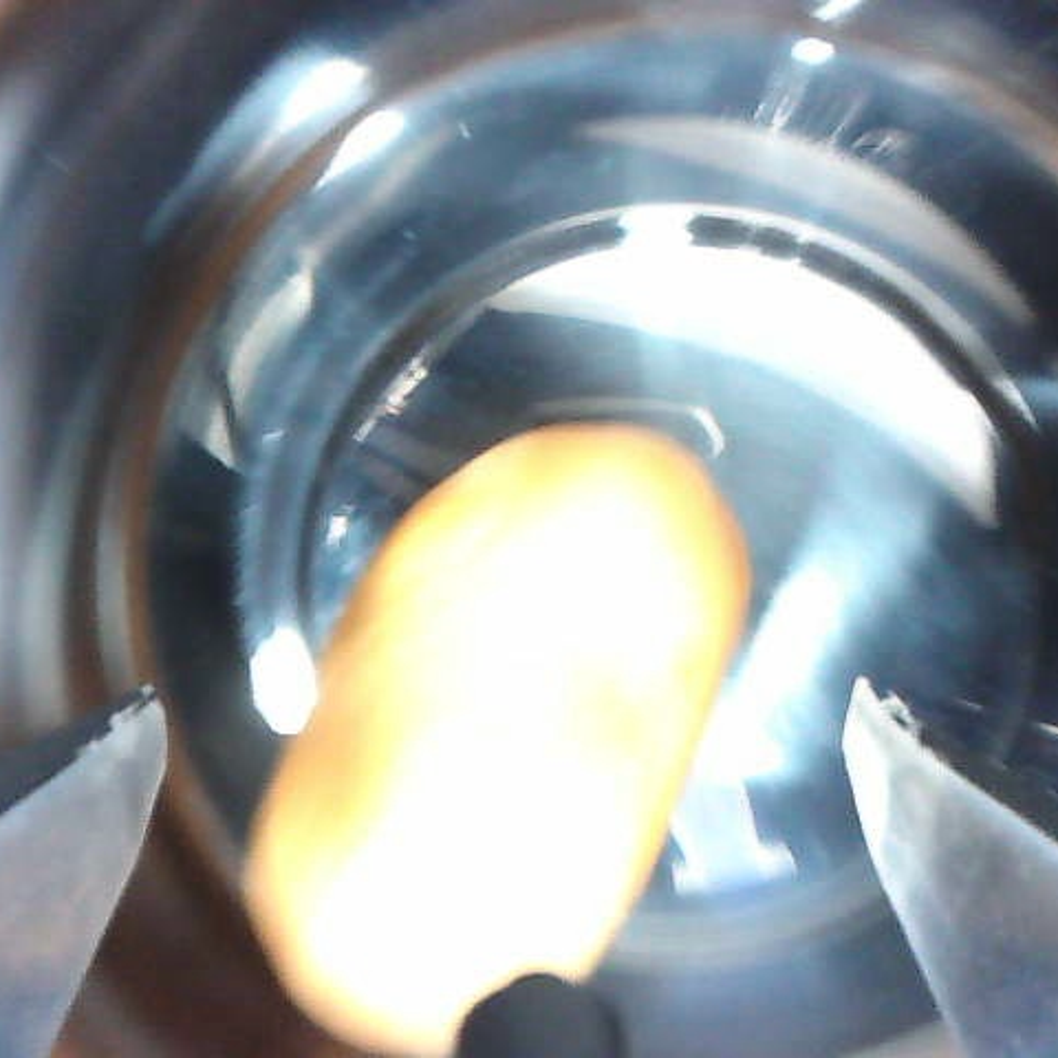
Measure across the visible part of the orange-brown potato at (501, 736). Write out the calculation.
Physical size ≈ 4.9 cm
Opposite edges: (321, 662), (674, 808)
Apparent size = sqrt((674 - 321)^2 + (808 - 662)^2) = 382 px
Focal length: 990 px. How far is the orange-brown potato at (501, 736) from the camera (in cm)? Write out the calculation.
Depth = focal length * physical size / apparent size = 990 * 4.9 / 382 = 12.7 cm
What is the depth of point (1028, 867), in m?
0.075
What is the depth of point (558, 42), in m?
0.163
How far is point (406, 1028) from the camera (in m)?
0.125
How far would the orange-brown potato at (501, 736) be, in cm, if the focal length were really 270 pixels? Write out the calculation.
Depth = focal length * physical size / apparent size = 270 * 4.9 / 382 = 3.5 cm
